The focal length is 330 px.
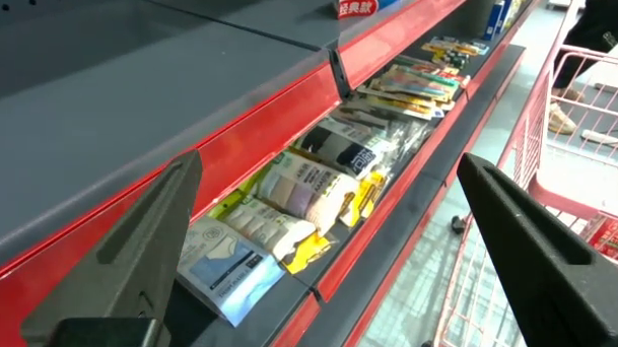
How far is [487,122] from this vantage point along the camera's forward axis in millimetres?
1878

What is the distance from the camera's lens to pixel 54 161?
189 mm

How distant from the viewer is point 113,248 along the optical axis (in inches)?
3.36

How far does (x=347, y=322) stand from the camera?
3.083ft

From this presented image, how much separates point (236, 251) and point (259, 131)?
0.412m

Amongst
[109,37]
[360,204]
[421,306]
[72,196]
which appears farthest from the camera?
[421,306]

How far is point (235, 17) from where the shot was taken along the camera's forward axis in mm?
370

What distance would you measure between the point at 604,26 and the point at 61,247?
2.192 m

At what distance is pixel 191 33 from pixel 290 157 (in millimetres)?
429

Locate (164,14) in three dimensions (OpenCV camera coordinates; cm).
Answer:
(-17.1, -18.8, 39.6)

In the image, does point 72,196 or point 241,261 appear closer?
point 72,196

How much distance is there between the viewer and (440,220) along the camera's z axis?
1.389 meters

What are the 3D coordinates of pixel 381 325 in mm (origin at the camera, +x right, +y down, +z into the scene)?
(230, 489, 1070)

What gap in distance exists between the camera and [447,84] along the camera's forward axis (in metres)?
1.108

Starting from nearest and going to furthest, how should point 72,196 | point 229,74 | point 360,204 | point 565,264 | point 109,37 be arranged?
point 565,264, point 72,196, point 229,74, point 109,37, point 360,204

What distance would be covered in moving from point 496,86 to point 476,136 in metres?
0.452

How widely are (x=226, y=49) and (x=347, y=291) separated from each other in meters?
0.861

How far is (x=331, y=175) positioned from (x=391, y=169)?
0.656ft

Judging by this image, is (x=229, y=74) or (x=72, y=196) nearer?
(x=72, y=196)

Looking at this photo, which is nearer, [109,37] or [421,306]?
[109,37]

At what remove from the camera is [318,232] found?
0.652m

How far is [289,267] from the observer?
618 mm

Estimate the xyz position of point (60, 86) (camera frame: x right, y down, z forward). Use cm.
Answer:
(-19.4, -6.8, 25.8)
